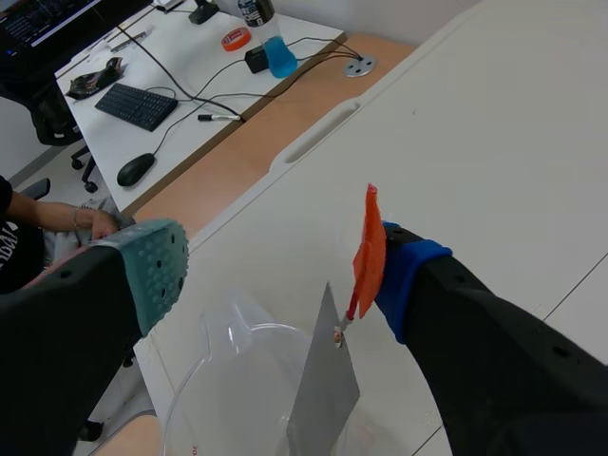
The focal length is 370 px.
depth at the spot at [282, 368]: 27 centimetres
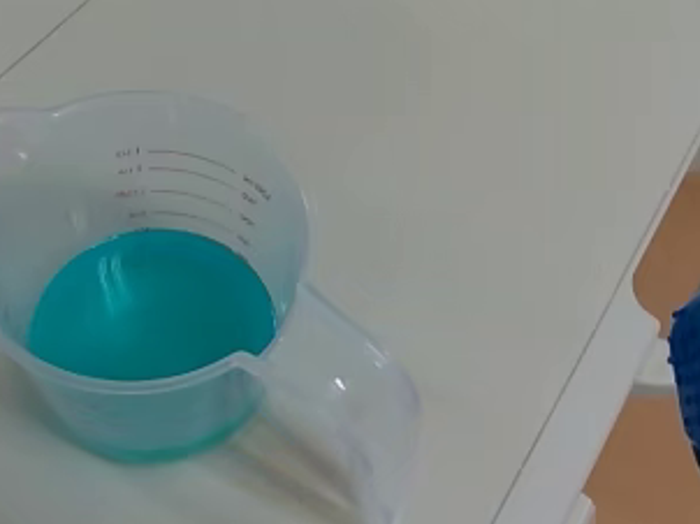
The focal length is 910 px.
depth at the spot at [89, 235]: 30 centimetres
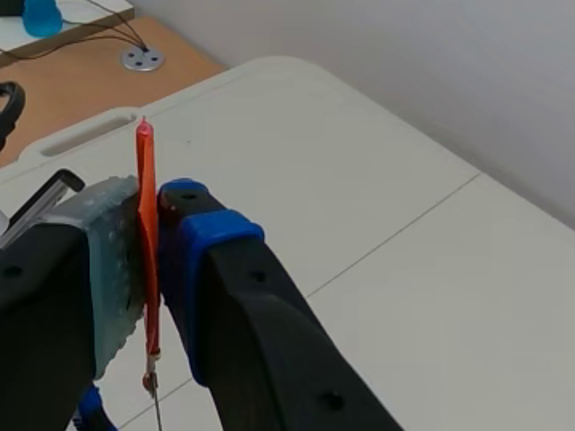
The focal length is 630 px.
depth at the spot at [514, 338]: 50 centimetres
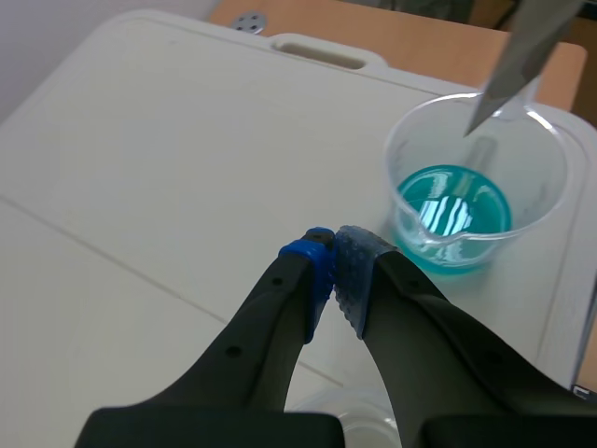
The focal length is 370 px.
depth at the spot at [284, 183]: 31 centimetres
